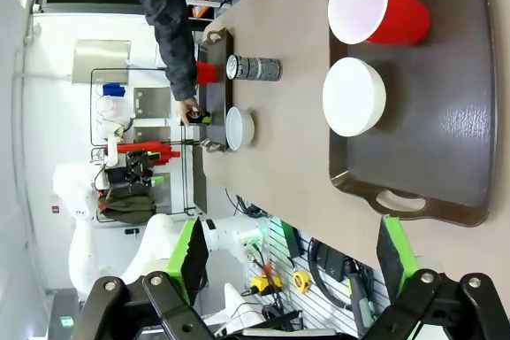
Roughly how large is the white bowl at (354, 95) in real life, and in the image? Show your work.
True size ≈ 10.8 cm
Opposite edges: (354, 57), (354, 135)
Size in pixels = 135 − 57 = 78 px
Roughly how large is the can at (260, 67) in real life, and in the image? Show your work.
True size ≈ 12.1 cm
Opposite edges: (226, 66), (281, 69)
Size in pixels = √((281 − 226)² + (69 − 66)²) = 55 px
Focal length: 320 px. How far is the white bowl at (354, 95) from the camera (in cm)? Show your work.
Depth = focal length × true size ÷ size in pixels = 320 × 10.8 ÷ 78 = 44.3 cm
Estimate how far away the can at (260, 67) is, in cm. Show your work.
Depth = focal length × true size ÷ size in pixels = 320 × 12.1 ÷ 55 = 70.4 cm
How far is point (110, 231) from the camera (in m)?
3.917
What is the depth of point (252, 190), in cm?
86.9
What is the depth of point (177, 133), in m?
4.477
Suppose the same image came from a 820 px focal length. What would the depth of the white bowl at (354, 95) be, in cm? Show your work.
Depth = focal length × true size ÷ size in pixels = 820 × 10.8 ÷ 78 = 113.5 cm
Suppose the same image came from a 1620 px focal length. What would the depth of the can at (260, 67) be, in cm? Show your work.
Depth = focal length × true size ÷ size in pixels = 1620 × 12.1 ÷ 55 = 356.4 cm
